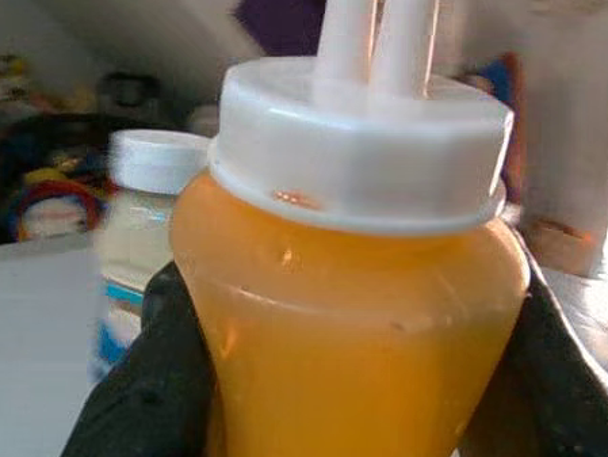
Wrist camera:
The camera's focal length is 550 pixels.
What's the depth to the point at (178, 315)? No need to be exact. 6cm
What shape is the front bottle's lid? The lid is round, like a short cylinder.
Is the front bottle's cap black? No, the front bottle's cap is white.
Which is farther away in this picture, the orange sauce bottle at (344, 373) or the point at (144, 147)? the point at (144, 147)
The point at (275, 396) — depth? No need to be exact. 6cm
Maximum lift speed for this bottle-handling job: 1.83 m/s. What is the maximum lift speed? 1.83 m/s.
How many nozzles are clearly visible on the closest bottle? Two nozzles.
